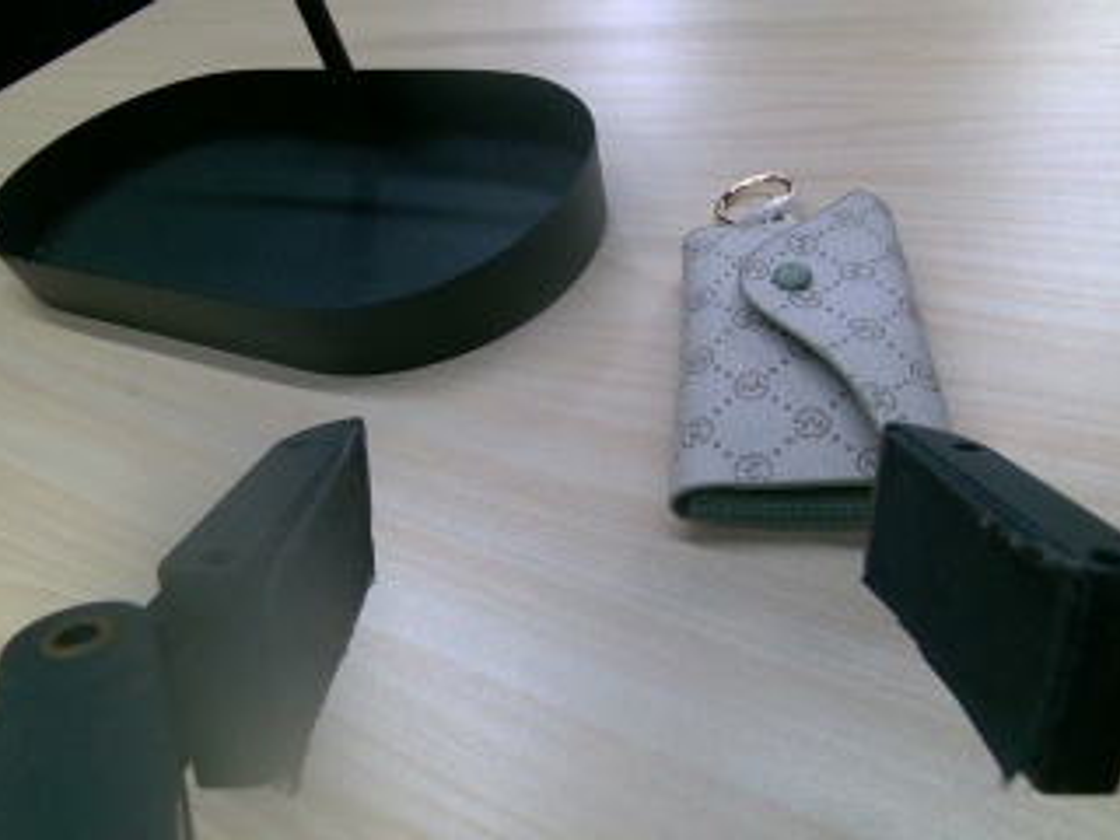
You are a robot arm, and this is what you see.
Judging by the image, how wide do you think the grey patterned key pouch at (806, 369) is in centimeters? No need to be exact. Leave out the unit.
6
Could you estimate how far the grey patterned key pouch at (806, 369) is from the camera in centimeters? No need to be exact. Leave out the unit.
19
